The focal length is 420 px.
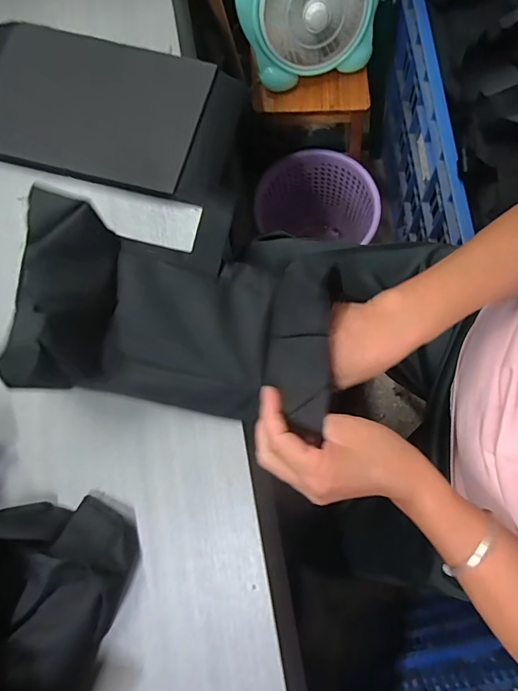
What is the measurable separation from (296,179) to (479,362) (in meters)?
0.748

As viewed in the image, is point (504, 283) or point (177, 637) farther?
point (177, 637)

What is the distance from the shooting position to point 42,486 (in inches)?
16.26

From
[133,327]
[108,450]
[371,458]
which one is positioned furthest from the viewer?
[108,450]

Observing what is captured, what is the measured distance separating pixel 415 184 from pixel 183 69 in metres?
0.647

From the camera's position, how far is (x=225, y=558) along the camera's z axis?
14.75 inches

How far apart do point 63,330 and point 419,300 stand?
0.869ft

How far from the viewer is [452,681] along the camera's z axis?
24.39 inches

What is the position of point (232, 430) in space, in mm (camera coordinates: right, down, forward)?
(-17, 77, 393)

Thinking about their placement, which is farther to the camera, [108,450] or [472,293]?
[108,450]

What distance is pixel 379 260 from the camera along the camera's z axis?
462mm

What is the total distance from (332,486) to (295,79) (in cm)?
77.4

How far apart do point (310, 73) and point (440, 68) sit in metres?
0.238

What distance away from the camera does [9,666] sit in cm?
33.8

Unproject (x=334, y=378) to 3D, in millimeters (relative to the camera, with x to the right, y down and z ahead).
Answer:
(70, 28, 356)

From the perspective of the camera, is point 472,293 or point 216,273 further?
point 216,273

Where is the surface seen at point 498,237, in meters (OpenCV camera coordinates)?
(0.210, -0.095, 0.332)

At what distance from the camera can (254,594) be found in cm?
36.3

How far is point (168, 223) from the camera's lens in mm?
452

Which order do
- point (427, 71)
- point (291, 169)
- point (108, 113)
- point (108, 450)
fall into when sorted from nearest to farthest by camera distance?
point (108, 450) → point (108, 113) → point (427, 71) → point (291, 169)

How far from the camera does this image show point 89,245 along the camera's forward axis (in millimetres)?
341

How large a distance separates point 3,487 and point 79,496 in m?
0.068

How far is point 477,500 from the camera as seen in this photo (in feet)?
1.180
